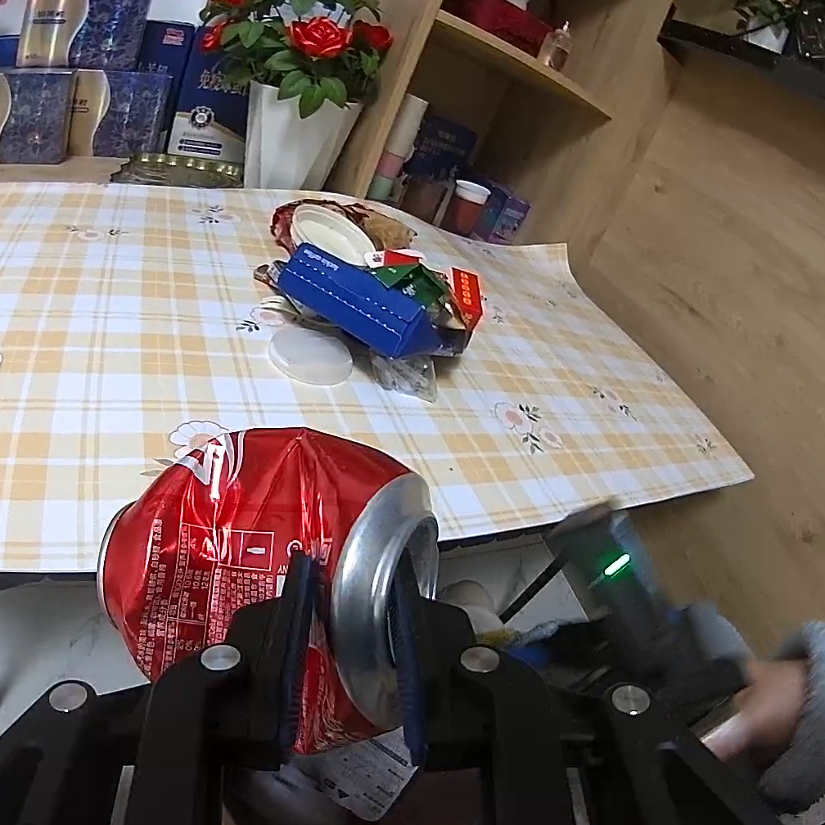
Operator: Tell which is farther away: the blue box at (x=166, y=45) or the crushed red can.
Robot: The blue box
Operator: Range to the blue carton at (x=343, y=293)?
Robot: 14.0 inches
Operator: Need to know how long the blue carton at (x=343, y=293) is before moving on.
Robot: 5.2 inches
Operator: Jaw opening for the blue carton at (x=343, y=293)?
Robot: 1.7 inches
